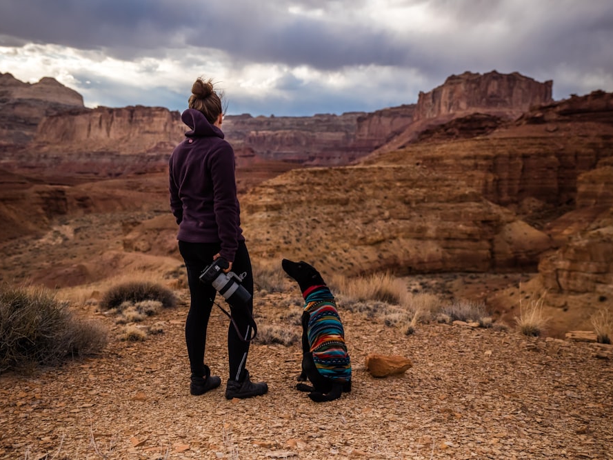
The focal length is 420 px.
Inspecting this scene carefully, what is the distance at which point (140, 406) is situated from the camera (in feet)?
10.5

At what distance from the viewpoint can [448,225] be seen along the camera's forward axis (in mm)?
25770

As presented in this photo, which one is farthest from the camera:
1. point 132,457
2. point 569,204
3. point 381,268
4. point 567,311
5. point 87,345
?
point 569,204

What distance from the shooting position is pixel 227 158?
10.4 feet

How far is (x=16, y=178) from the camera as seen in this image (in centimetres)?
5220

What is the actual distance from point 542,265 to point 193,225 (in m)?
16.7

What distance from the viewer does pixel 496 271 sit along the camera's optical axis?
2612 cm

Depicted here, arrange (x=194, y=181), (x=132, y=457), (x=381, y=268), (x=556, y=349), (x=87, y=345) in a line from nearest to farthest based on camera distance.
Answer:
(x=132, y=457) < (x=194, y=181) < (x=87, y=345) < (x=556, y=349) < (x=381, y=268)

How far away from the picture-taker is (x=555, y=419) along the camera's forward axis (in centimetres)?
329

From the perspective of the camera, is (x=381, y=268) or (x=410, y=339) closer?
(x=410, y=339)

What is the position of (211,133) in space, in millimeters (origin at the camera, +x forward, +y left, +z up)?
(3274, 740, 749)

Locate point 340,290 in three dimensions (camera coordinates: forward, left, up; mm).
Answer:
(8638, -694, -1230)

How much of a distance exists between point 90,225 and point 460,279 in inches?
1368

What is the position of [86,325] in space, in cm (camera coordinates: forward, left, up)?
(447, 236, -102)

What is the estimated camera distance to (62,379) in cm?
359

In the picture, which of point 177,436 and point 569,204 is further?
point 569,204

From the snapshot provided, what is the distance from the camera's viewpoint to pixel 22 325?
377 cm

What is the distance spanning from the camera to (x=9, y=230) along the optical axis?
35752 millimetres

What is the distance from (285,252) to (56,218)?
116 ft

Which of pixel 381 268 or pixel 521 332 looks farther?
pixel 381 268

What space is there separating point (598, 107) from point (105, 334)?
5930 cm

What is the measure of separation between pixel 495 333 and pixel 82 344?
16.8 ft

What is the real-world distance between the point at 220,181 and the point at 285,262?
96cm
